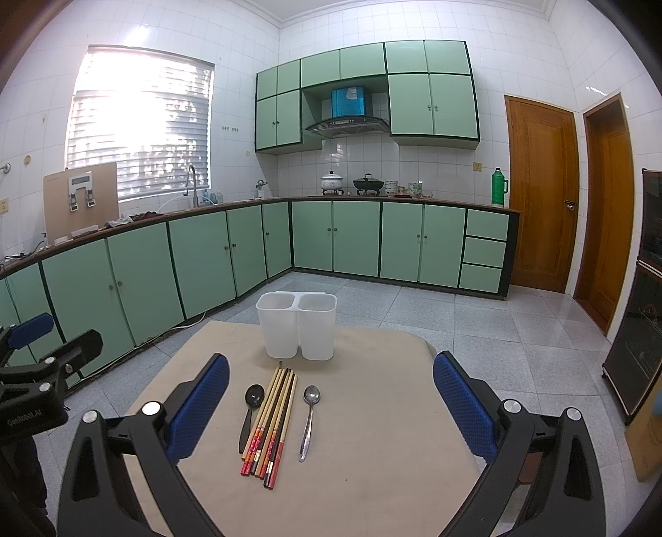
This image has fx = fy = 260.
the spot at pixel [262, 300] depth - 0.49 meters
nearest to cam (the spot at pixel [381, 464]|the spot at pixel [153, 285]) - the spot at pixel [381, 464]
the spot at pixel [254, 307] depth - 1.84 meters
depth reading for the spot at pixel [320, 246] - 2.47 meters
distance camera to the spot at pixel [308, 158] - 2.76 meters
